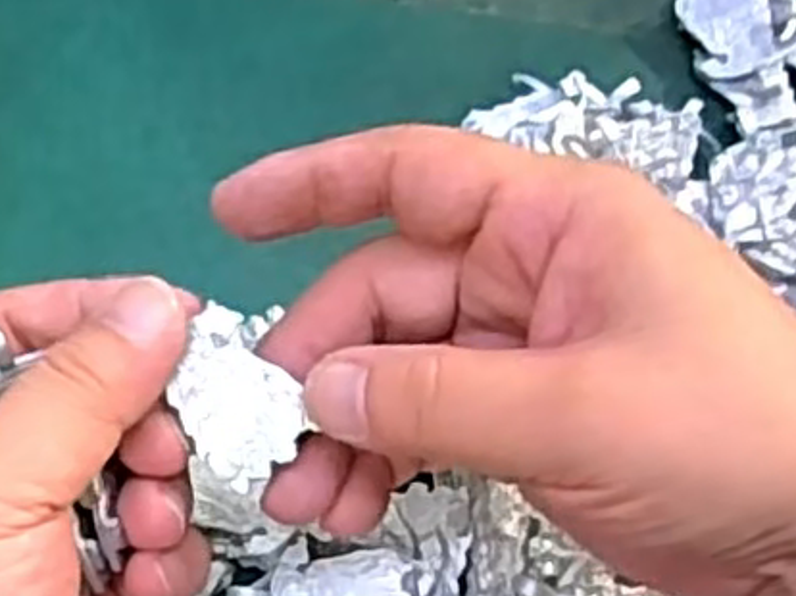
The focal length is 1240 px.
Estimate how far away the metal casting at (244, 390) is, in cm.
24.7
